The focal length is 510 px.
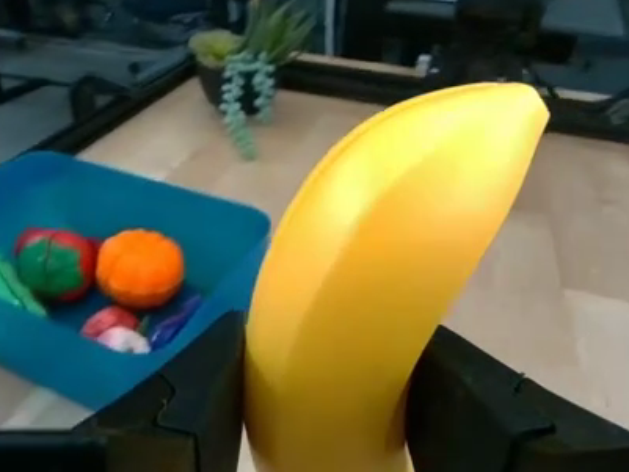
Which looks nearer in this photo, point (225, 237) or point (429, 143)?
point (429, 143)

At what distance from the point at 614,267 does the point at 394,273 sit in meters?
0.387

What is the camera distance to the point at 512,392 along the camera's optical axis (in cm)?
7.1

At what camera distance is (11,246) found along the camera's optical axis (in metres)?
0.333

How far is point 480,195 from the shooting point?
73mm

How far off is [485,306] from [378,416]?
11.15 inches

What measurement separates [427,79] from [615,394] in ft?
1.522

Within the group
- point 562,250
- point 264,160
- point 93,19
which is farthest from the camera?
point 93,19

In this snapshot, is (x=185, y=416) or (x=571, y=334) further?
(x=571, y=334)

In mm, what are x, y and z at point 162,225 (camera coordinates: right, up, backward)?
(-98, 7, -320)

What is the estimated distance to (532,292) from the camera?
36.1 centimetres

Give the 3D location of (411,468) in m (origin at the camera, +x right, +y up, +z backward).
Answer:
(0.018, -0.042, -0.093)

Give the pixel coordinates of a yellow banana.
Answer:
(385,259)

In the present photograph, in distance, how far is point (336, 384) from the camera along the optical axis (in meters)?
0.077

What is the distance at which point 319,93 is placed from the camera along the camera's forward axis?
65.9cm

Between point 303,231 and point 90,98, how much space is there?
543 millimetres

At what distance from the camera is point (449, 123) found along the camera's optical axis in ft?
0.242

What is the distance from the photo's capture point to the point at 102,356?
21.0cm

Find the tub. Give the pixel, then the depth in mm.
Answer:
(57,297), 289 mm
